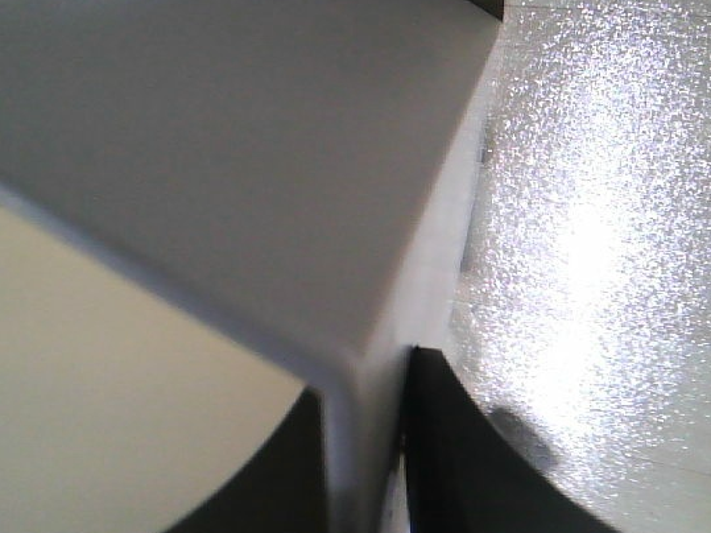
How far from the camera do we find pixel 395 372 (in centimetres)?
9.3

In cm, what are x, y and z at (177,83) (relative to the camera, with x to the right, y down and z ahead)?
(-2.8, -2.9, 10.4)

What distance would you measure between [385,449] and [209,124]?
0.052m

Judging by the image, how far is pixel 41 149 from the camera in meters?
0.081

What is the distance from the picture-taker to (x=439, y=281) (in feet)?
0.511

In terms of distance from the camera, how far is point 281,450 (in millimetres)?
85

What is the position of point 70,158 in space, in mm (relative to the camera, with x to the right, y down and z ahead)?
(-34, -13, 81)

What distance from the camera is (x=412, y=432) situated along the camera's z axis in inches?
4.06

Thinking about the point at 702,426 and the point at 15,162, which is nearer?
the point at 15,162

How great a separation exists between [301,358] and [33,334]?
0.314 meters

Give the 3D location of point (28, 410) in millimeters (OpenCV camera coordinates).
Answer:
(-142, 63, 297)

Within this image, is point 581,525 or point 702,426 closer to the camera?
point 581,525

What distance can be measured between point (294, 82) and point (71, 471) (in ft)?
0.732

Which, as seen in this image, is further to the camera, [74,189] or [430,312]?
[430,312]

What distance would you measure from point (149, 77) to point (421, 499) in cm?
7.7

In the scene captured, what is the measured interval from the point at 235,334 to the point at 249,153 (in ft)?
0.111

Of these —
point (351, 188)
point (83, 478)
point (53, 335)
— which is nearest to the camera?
point (351, 188)

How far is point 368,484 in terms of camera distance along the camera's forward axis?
0.095 meters

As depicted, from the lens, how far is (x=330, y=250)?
7.5 centimetres

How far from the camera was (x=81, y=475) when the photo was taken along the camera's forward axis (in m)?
0.274

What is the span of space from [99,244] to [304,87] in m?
0.055

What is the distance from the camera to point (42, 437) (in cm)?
28.7

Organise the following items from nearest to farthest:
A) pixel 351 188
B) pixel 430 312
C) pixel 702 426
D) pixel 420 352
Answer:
pixel 351 188 → pixel 420 352 → pixel 430 312 → pixel 702 426
